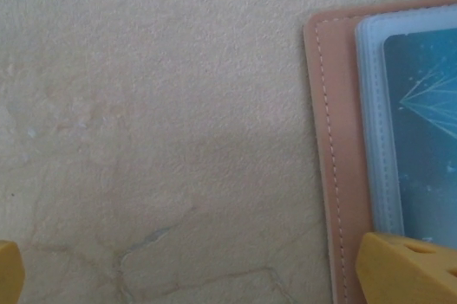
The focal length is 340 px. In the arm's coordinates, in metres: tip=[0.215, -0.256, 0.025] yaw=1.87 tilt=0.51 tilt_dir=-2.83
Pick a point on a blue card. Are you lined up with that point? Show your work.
Blue card: pixel (424, 61)
Where the gripper would land: (186, 242)
Gap right in the picture ~ 0.064 m
Gap up in the picture ~ 0.051 m
Picture right, in the arm's axes = (cos(yaw), sin(yaw)) = (cos(1.87), sin(1.87)) = (-0.295, 0.956)
Picture up, in the arm's axes = (-sin(yaw), cos(yaw)) = (-0.956, -0.295)
Move = gap right * picture right + gap up * picture up = 0.064 * (-0.295, 0.956) + 0.051 * (-0.956, -0.295) = (-0.068, 0.046) m
Target = tip + move = (0.215, -0.256) + (-0.068, 0.046) = (0.147, -0.210) m
Distance to move = sqrt((-0.068)**2 + 0.046**2) = 0.082 m
Lined up (within 0.02 m)? 0.082 >= 0.02, so no
